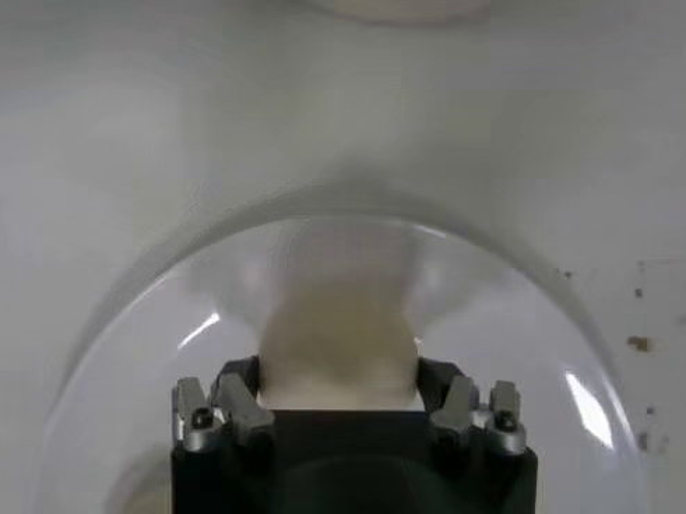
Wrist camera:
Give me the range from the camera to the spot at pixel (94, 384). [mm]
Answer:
~247 millimetres
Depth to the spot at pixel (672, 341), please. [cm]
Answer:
~29.8 centimetres
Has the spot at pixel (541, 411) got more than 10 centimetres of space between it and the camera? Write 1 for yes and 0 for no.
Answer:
1
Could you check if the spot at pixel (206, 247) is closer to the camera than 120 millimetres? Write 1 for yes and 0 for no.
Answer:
0
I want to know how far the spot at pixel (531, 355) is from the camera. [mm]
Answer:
~278 millimetres
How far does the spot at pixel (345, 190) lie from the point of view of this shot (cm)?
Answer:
~28.3 centimetres
